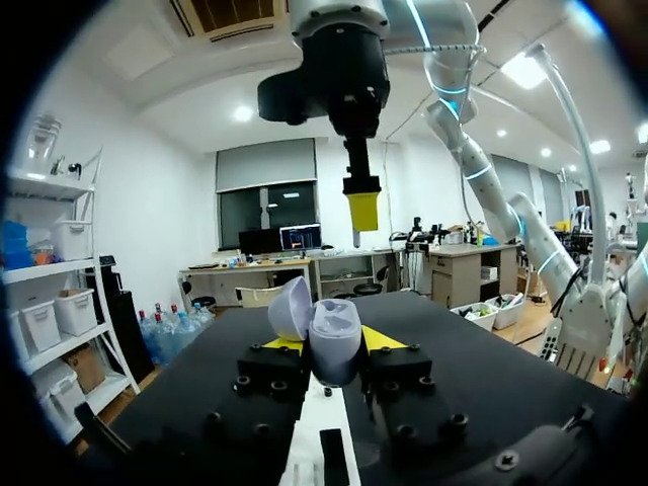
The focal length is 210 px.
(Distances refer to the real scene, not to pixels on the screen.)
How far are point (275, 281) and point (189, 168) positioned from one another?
207.9cm

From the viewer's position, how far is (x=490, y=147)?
2.729m

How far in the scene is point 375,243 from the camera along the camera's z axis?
2876 mm

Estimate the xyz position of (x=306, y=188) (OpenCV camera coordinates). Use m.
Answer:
(-0.397, -0.841, 2.977)

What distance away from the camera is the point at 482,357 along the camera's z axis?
0.263 meters

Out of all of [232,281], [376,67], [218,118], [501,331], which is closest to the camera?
[376,67]

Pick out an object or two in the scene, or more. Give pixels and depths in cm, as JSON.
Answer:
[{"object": "case", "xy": [330, 336], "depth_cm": 7.8}]

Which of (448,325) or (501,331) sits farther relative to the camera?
(501,331)

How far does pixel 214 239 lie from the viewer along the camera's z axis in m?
2.784

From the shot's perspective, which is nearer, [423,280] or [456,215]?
[423,280]

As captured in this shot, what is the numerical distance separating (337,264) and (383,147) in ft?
6.153

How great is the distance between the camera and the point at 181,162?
7.196 feet

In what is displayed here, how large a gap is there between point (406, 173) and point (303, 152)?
1.547m

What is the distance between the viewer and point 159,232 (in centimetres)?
180.7

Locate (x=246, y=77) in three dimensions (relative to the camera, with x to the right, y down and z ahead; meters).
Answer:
(-0.787, -1.532, 1.346)

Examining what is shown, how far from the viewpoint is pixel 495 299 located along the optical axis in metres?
1.503

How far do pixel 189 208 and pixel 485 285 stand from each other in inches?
148.91

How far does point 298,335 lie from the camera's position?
81mm
